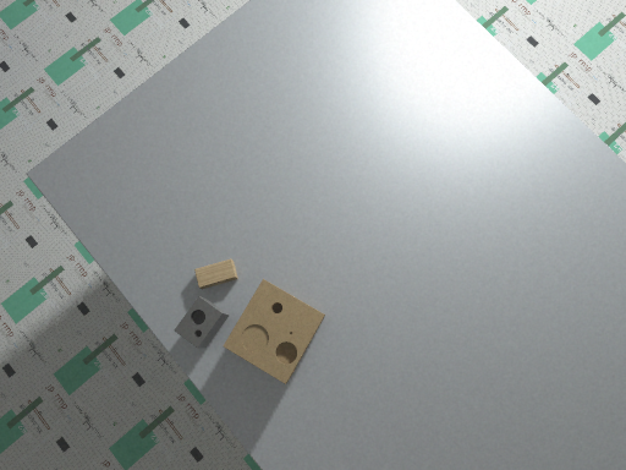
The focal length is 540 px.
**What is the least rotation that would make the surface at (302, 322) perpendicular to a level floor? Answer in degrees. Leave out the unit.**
90

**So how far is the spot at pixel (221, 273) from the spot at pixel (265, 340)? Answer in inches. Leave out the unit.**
6

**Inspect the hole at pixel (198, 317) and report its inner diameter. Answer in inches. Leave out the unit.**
1

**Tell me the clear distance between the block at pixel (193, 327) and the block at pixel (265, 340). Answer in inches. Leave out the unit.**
1

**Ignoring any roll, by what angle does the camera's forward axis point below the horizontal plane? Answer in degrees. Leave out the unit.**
78

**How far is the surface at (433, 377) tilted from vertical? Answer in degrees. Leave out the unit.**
90

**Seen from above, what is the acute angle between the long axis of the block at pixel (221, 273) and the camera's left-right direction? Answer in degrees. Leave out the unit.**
16

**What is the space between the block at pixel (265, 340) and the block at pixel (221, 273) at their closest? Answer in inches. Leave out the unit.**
2

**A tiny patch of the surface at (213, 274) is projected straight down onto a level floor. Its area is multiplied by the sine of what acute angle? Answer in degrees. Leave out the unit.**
89

